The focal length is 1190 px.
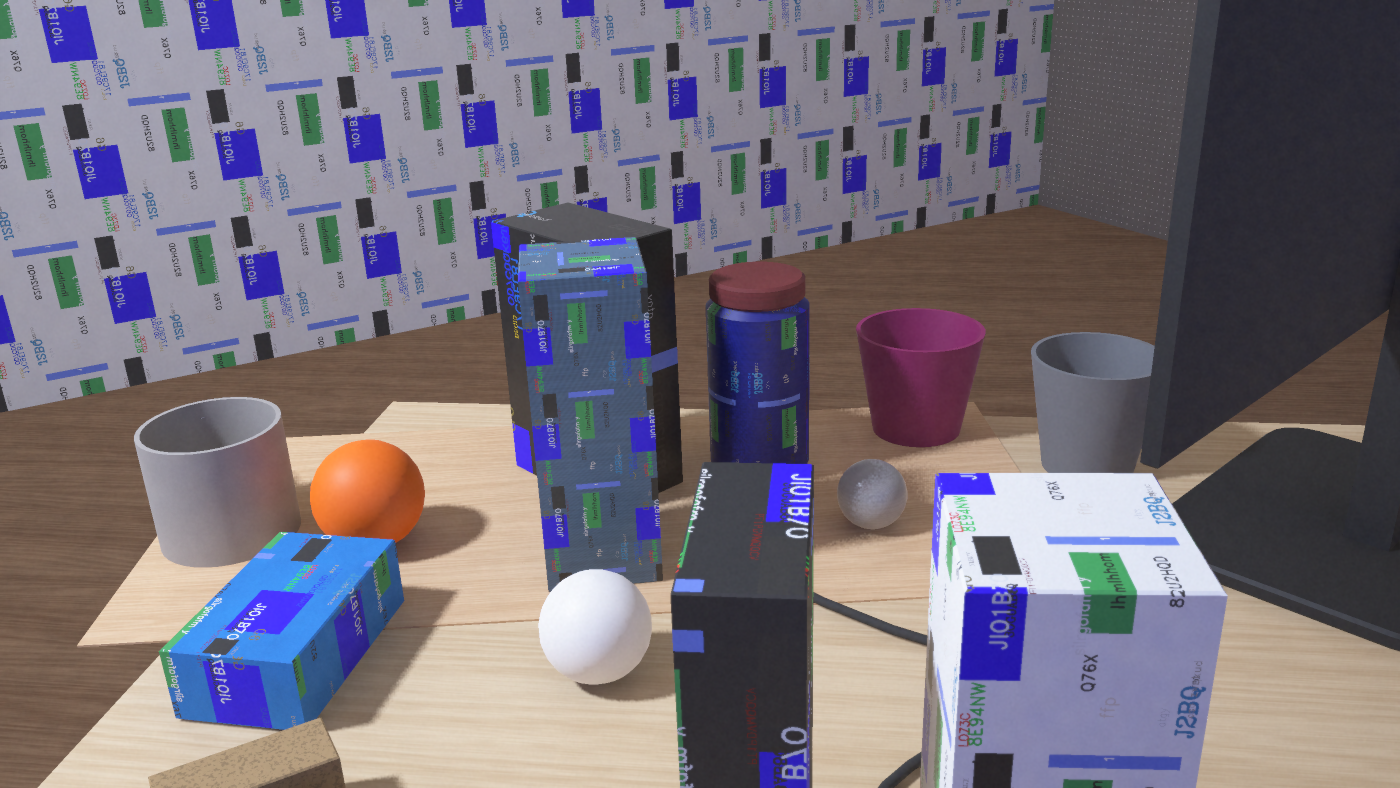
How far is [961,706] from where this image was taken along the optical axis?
0.315 meters

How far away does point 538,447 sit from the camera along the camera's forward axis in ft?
2.105

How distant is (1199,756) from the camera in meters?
0.316

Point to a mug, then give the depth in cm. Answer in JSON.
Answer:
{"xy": [218, 484], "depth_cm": 69.8}

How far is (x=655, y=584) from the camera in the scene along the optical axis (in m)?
0.682

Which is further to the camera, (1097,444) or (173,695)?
(1097,444)

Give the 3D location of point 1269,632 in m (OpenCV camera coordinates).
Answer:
(0.298, 0.125, 0.622)

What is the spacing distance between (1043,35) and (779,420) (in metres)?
3.855

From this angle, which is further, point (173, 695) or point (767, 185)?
point (767, 185)

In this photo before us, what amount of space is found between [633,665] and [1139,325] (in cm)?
295.5

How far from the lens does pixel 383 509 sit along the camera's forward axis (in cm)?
69.4

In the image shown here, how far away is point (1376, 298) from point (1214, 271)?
0.215 m

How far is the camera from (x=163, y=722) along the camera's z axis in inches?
22.98

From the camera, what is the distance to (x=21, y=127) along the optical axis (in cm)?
277.8

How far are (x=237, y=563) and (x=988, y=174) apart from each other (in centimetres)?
392.1

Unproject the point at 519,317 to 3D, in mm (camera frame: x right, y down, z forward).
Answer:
(-117, -49, 768)

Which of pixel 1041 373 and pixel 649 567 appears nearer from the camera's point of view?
pixel 649 567

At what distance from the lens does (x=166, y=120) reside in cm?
292.3
